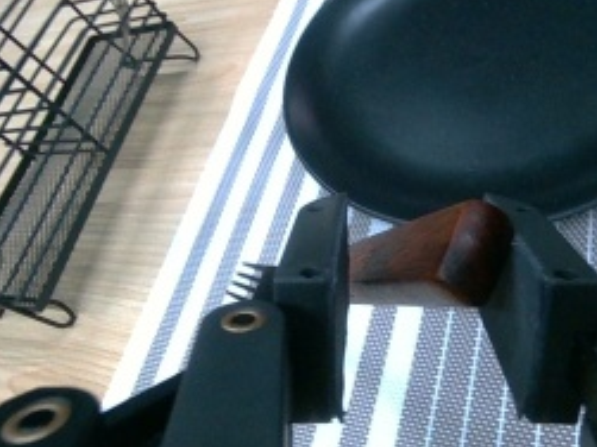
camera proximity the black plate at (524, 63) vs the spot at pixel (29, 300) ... the black plate at (524, 63)
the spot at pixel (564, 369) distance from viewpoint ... 7.3 cm
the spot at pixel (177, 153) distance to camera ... 33.9 cm
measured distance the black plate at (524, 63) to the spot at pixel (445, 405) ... 16.6 cm
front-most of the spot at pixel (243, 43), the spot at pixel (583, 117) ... the spot at pixel (583, 117)
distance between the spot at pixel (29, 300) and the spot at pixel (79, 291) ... 2.6 cm
